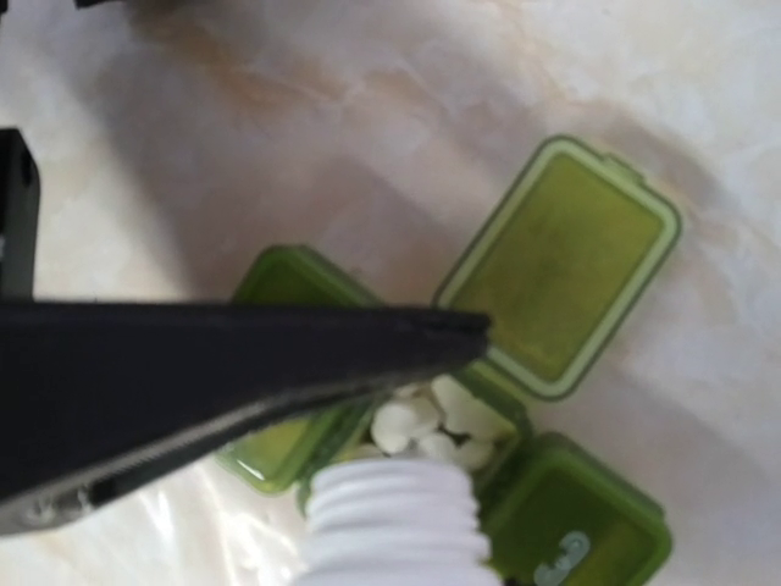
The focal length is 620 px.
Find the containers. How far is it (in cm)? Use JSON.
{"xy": [555, 512], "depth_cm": 9.7}
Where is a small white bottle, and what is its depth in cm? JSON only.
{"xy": [391, 525], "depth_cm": 8.1}
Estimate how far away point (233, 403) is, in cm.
6.2
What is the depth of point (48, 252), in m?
0.15
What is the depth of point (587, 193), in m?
0.10
